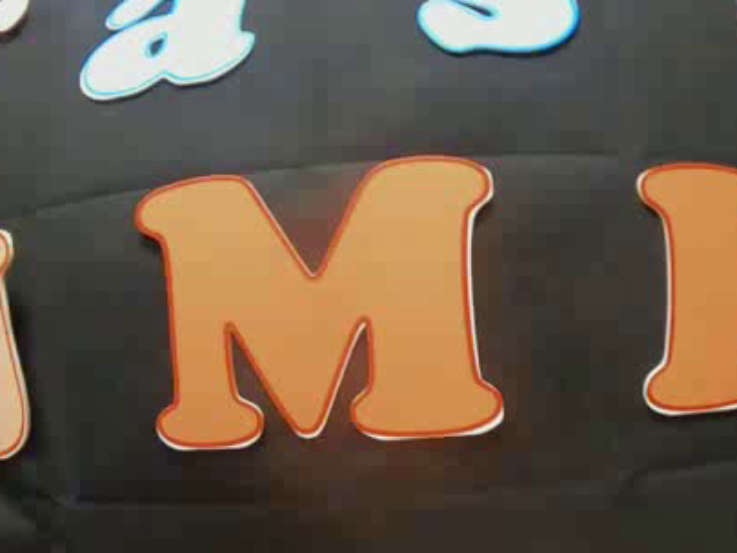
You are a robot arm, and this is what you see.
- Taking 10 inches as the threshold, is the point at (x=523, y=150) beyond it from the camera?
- Yes.
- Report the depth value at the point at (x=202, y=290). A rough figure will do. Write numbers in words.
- Twenty-three inches.
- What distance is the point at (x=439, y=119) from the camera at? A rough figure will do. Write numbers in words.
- Twenty-three inches.
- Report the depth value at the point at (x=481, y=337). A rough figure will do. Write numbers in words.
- Twenty-two inches.
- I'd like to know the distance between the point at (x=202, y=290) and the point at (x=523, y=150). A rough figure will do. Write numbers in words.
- Fourteen inches.
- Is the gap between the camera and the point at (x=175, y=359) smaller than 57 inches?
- Yes.
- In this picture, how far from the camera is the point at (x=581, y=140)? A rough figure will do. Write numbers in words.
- Twenty-three inches.
